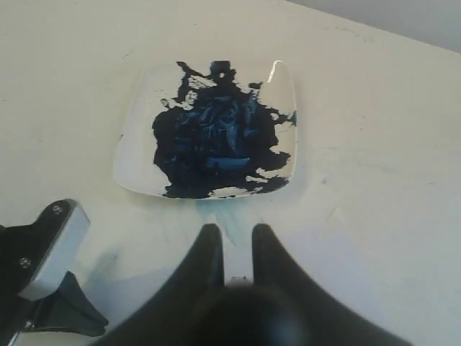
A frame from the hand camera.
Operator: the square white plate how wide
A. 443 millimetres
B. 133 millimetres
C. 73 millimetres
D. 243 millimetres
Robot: D.
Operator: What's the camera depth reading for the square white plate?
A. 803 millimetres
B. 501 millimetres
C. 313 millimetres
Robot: B.
